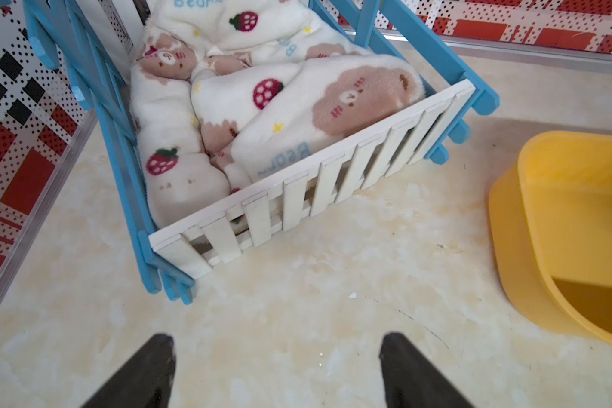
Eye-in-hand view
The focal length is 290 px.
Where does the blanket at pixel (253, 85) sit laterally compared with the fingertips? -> About 0.8 inches to the left, I think.
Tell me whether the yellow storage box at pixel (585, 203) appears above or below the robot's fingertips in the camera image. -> The yellow storage box at pixel (585, 203) appears above the robot's fingertips in the camera image.
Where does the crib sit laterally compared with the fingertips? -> Roughly 2.6 inches to the left.
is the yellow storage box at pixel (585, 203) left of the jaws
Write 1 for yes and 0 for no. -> 0
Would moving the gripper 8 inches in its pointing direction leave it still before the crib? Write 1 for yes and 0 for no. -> 0
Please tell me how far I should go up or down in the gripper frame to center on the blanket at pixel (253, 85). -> I'd say 1.7 inches up.
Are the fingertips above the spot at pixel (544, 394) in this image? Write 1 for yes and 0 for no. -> 1.
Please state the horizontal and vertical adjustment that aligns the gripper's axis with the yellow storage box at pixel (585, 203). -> The gripper should go 12.5 inches to the right and 2.3 inches down.
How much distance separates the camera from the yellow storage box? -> About 11.5 inches.
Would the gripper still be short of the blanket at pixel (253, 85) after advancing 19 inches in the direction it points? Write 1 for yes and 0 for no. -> 0
